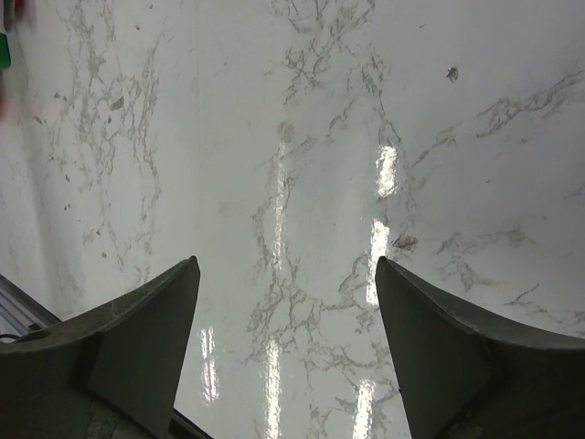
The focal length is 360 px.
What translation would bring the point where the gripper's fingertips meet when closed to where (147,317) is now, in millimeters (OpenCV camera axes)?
(-37, 6, -52)

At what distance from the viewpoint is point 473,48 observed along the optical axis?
15.2 cm

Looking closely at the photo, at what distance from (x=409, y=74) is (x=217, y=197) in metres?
0.156

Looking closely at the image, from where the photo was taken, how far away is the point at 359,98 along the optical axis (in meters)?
0.187

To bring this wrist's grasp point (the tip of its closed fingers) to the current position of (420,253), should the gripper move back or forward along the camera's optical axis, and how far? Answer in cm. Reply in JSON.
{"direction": "forward", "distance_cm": 3.4}

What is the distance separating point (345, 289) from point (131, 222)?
234 mm

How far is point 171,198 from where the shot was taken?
30.0 centimetres

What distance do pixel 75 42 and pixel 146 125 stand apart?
0.138 m

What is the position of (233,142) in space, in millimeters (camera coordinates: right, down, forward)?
(-40, -54, 247)

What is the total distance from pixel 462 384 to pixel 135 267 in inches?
13.42

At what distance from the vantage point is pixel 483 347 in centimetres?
6.8

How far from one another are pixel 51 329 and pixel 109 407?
0.022 metres

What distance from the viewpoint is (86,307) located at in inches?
17.75

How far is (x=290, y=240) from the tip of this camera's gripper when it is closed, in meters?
0.084

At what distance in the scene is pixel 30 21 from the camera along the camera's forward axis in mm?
396

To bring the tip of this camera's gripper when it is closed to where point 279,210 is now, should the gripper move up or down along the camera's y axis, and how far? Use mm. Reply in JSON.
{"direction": "up", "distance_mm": 27}

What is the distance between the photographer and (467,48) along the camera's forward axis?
15.4 cm

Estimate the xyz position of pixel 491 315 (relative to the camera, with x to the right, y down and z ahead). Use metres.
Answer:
(0.050, 0.023, 0.088)

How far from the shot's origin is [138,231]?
1.122 ft

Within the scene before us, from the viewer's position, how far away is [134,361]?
0.291ft

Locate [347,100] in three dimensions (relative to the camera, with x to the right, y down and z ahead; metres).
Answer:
(0.031, -0.064, 0.191)

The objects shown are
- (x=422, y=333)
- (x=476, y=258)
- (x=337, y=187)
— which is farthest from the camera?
(x=337, y=187)

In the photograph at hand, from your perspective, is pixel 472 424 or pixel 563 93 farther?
pixel 563 93

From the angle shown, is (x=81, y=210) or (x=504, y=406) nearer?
(x=504, y=406)

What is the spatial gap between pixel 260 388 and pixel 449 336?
23.0cm

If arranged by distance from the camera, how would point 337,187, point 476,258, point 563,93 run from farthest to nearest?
point 337,187 > point 476,258 > point 563,93

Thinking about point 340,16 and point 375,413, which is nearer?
point 340,16
